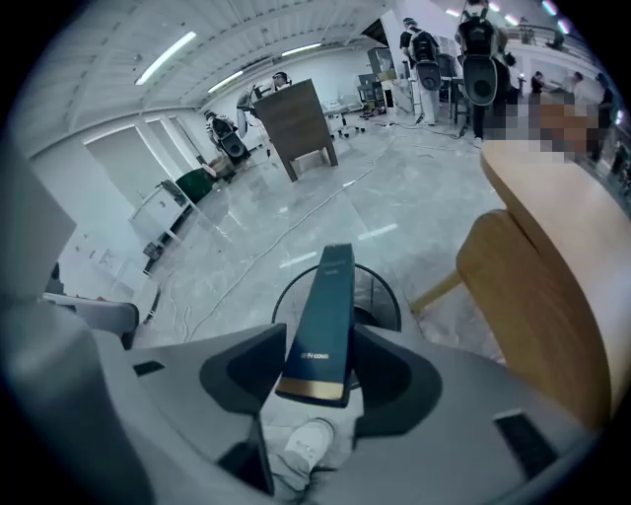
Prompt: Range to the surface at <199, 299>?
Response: ~76.6 centimeters

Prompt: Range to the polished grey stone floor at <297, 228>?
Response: ~84.9 centimeters

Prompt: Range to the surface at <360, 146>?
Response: ~141.0 centimeters

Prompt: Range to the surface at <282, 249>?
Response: ~78.1 centimeters

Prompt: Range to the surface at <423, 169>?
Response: ~83.9 centimeters

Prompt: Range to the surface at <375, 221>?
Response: ~69.3 centimeters

